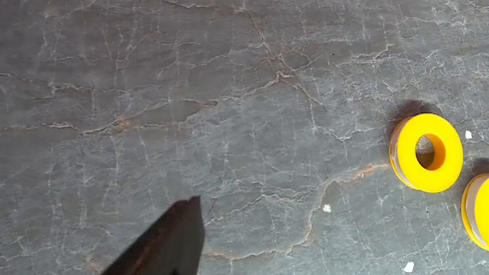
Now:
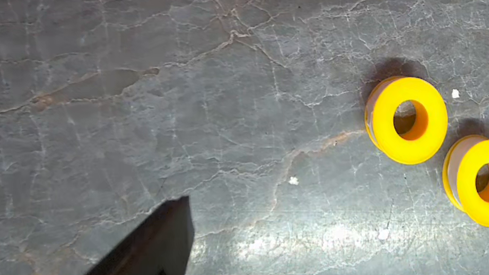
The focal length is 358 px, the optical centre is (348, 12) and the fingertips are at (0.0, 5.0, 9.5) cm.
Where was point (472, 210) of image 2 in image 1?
out of view
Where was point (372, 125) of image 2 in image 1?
[396, 155]
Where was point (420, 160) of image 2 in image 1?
[441, 189]
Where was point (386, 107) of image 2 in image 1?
[408, 138]
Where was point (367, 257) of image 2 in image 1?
out of view
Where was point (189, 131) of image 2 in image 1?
[238, 157]
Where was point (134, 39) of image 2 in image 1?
[200, 75]
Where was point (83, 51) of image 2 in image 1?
[158, 84]
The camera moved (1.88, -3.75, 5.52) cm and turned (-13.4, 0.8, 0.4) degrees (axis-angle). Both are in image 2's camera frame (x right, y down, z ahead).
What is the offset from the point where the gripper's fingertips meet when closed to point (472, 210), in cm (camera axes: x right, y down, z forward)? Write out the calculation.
In image 1: out of view, so can't triangulate
Estimated depth ≈ 26.4 cm
Right of the camera ≈ 9.2 cm
Down from the camera ≈ 13.7 cm
From the fingertips = (right, down, depth) - fingertips = (9.2, 13.7, 26.4) - (0.0, 5.0, 9.5) = (9.2, 8.7, 16.9) cm
Between the fingers? no
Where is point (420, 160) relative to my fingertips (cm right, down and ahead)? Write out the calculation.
In image 1: (441, 189)
Lens distortion: small
With the camera's turn undone = (441, 189) rotated by (13.4, -0.8, -0.4) degrees = (429, 93)
Parallax in y = 93 - 160 = -67 px
Pixels from centre = 93 - 12 = 81 px
Depth = (focal length × move down - pixels from centre × move ahead) / parallax = (358 × (-3.75) - 81 × 5.52) / (-67) = (-1342.5 - 447.12) / (-67) = -1789.62 / (-67) = 26.7 cm
Right of the camera ≈ 5.4 cm
Down from the camera ≈ 10.4 cm
From the fingertips = (right, down, depth) - fingertips = (5.4, 10.4, 26.7) - (0.0, 5.0, 9.5) = (5.4, 5.4, 17.2) cm
Between the fingers? no
